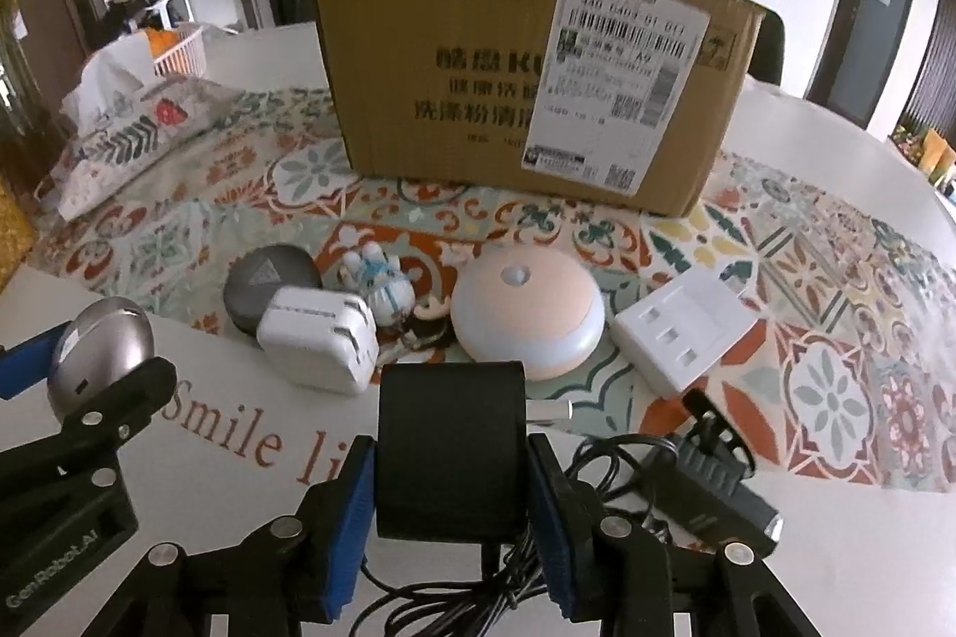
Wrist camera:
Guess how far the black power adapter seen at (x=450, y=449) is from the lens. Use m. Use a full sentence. The distance from the camera to the black power adapter seen at (x=450, y=449) is 0.109 metres.
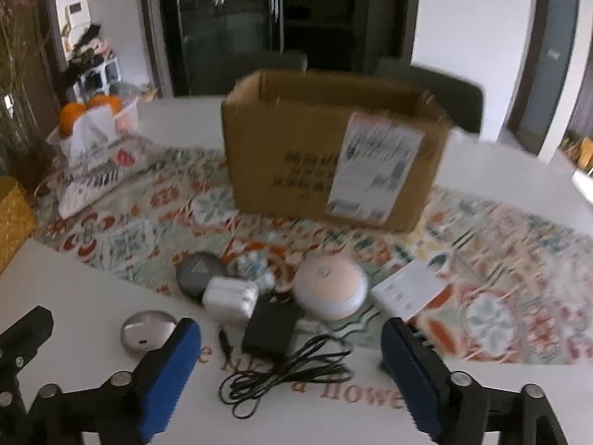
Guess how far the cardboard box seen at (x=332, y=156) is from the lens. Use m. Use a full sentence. The distance from the camera to the cardboard box seen at (x=332, y=156) is 0.281 metres.
